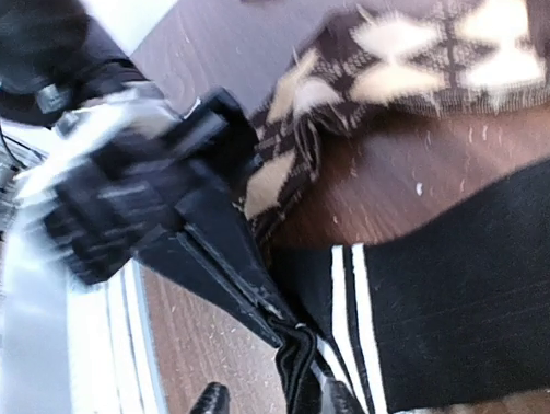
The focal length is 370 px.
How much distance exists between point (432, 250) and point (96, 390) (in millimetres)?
279

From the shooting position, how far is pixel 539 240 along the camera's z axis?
0.12 metres

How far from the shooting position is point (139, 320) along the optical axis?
0.867ft

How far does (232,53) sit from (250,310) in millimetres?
270

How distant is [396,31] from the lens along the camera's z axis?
197 millimetres

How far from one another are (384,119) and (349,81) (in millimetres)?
34

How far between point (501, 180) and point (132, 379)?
26.6cm

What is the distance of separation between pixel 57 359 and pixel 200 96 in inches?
12.45

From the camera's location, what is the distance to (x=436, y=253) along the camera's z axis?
0.485ft

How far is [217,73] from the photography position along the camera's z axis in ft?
1.12

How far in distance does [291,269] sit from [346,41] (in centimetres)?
14.1

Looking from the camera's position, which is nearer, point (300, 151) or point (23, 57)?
point (23, 57)

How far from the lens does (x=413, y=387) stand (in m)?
0.13

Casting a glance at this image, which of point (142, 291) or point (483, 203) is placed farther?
point (142, 291)

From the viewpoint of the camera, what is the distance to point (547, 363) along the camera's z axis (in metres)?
0.10

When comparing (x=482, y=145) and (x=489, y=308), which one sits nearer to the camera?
(x=489, y=308)

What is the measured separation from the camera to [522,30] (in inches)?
5.60

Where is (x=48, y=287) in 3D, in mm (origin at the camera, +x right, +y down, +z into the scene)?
(-300, 108, 423)

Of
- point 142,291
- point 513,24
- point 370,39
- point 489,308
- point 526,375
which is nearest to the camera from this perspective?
point 526,375

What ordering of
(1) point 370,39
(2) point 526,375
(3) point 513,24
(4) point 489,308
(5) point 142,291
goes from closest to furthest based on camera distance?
(2) point 526,375
(4) point 489,308
(3) point 513,24
(1) point 370,39
(5) point 142,291

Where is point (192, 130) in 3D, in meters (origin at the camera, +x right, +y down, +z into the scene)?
(-0.035, -0.032, 0.152)

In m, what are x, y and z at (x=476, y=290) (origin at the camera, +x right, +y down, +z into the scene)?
(0.080, 0.034, 0.131)

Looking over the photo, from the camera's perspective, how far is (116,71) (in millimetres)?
165
